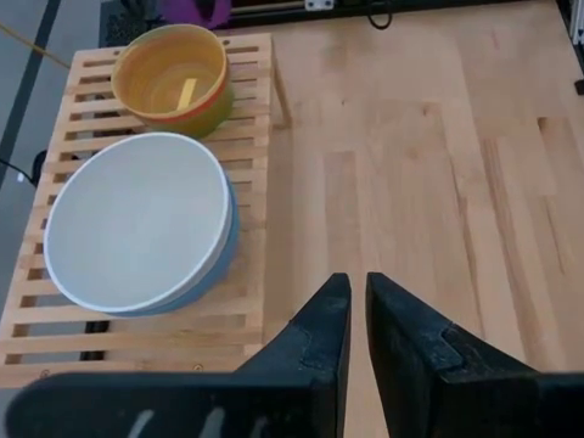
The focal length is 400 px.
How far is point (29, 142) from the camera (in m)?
1.704
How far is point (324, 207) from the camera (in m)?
0.572
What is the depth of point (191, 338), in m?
0.348
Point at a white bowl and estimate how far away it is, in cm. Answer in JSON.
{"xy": [139, 218], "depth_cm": 35.0}
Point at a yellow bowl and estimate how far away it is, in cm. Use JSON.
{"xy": [174, 55], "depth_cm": 43.7}
